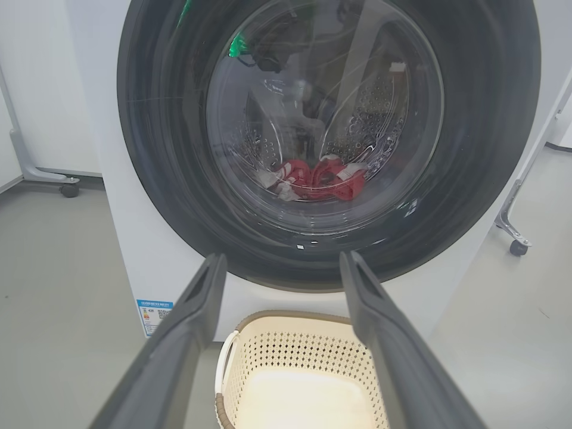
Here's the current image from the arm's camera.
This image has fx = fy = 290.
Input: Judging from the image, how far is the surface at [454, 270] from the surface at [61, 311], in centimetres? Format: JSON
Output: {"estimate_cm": 76.4}
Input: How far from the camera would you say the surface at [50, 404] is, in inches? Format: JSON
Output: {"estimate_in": 17.3}
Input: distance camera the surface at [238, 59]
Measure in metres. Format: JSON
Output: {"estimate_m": 0.322}
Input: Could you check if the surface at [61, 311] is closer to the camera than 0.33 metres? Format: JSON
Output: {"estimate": false}
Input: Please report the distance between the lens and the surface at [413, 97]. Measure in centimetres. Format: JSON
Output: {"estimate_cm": 36.2}
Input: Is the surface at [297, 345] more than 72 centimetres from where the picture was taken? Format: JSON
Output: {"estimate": false}
